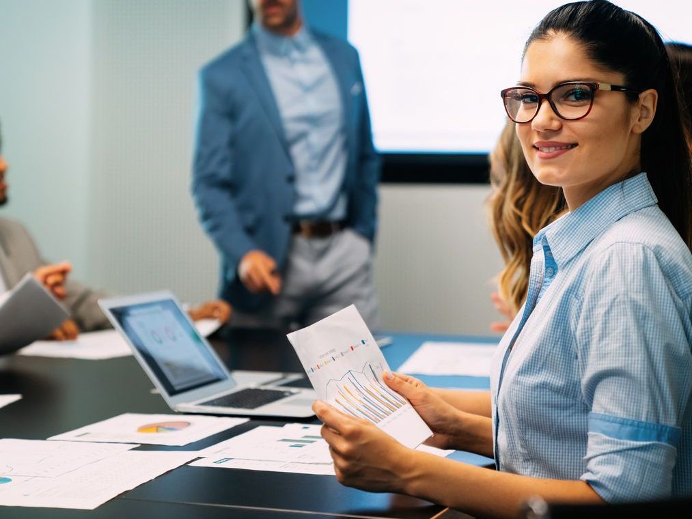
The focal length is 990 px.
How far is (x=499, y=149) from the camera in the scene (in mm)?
2170

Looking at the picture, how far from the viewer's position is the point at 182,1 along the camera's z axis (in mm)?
4707

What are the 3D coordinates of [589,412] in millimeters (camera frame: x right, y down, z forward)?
(288, 180, 1183)

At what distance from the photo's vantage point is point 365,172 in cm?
386

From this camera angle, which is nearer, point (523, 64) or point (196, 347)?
point (523, 64)

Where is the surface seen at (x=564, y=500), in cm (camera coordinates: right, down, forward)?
(25, 28, 114)

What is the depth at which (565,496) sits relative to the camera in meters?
1.15

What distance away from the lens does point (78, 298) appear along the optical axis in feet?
10.4

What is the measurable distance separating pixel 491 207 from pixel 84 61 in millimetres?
3263

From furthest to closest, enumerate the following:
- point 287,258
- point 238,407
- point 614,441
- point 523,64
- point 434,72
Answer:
point 434,72, point 287,258, point 238,407, point 523,64, point 614,441

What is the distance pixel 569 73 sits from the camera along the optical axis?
1251mm

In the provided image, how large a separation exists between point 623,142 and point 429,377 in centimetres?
110

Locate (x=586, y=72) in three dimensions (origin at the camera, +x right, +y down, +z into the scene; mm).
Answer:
(299, -234, 1248)

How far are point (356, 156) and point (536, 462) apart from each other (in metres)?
2.65

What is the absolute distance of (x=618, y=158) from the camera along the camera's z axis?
50.6 inches

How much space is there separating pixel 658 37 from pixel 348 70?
2.60m

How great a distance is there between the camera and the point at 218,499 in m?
1.30

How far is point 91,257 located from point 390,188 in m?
1.57

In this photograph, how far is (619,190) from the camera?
1.29 meters

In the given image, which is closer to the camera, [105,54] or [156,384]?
[156,384]

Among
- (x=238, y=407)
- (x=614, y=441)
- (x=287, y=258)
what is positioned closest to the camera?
(x=614, y=441)

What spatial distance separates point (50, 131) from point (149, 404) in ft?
10.4

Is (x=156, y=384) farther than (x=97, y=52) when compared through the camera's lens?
No
